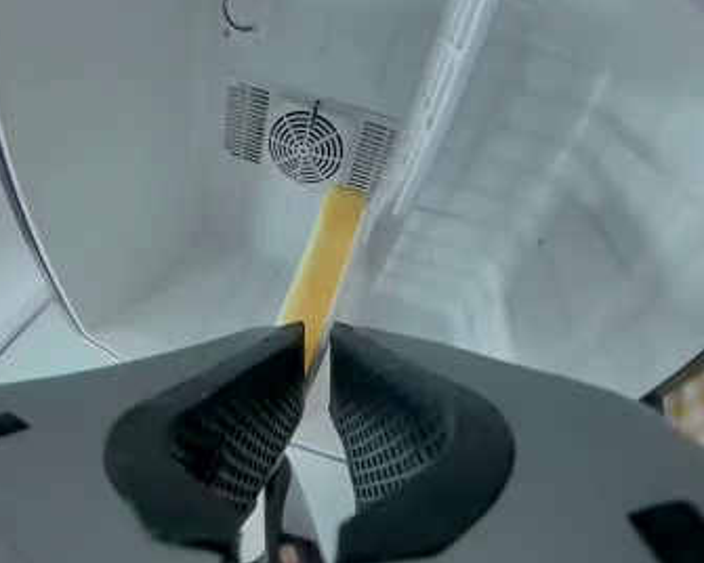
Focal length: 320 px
Operator: What's the camera depth reading for the point at (490, 219)? (Unit: cm) Tell me briefly.
Robot: Depth: 32.8 cm.
Operator: Please tell me whether the point at (259, 238) or the point at (297, 175) is farther from the camera. Tell me briefly.
Robot: Farther: the point at (259, 238)
Operator: How far away does the point at (604, 93) sit from the point where this was shot? (Unit: cm) Tell me briefly.
Robot: Somewhere near 20.6 cm.
Operator: Judge whether the point at (78, 217) lies more than 9 cm away from the camera.
Robot: Yes
Operator: Is the point at (339, 116) more than 40 cm from where the picture was taken?
Robot: No
Operator: Distance from camera to the point at (120, 318): does it exceed 70 cm?
Robot: No
